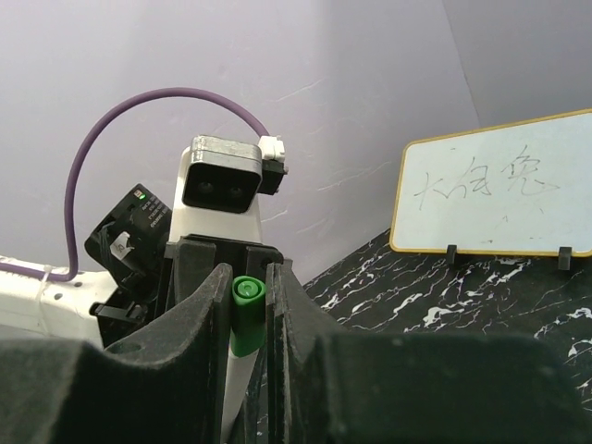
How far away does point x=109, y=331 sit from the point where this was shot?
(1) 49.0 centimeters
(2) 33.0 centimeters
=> (2)
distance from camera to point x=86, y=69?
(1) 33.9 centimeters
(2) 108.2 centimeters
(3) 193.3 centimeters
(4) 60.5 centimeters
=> (4)
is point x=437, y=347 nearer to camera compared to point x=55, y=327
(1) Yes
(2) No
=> (1)
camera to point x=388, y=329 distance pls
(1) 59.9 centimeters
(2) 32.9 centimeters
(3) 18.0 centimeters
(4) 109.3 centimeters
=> (1)
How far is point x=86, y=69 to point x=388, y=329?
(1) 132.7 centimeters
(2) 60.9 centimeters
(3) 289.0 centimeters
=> (2)
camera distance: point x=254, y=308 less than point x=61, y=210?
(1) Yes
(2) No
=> (1)
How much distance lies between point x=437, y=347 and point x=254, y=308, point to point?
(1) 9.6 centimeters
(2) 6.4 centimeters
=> (1)
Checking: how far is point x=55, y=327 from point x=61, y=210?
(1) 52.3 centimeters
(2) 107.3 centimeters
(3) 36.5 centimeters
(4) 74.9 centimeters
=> (3)
